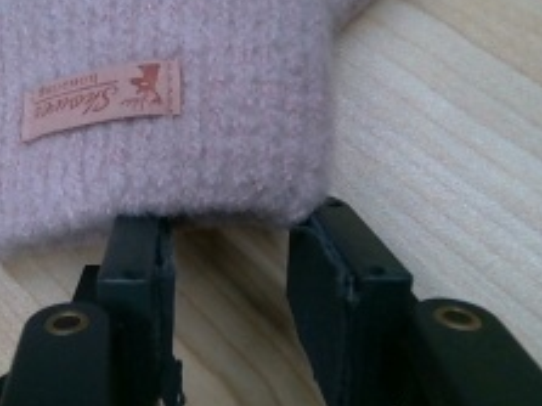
deeper of pixel (416, 309) and pixel (428, 154):
pixel (428, 154)
lens-to-pixel (278, 402) distance:
10.9 cm
pixel (283, 10) range from camera:
10.2 cm
